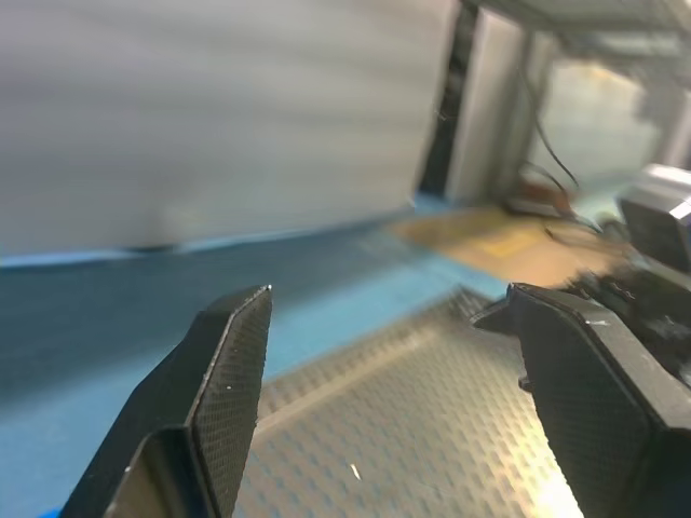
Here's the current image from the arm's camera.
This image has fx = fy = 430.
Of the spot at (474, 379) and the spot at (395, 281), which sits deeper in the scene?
the spot at (395, 281)

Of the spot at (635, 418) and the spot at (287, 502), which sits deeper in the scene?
the spot at (287, 502)

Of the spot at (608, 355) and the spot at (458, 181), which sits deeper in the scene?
the spot at (458, 181)

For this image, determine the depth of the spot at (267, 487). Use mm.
approximately 261 mm

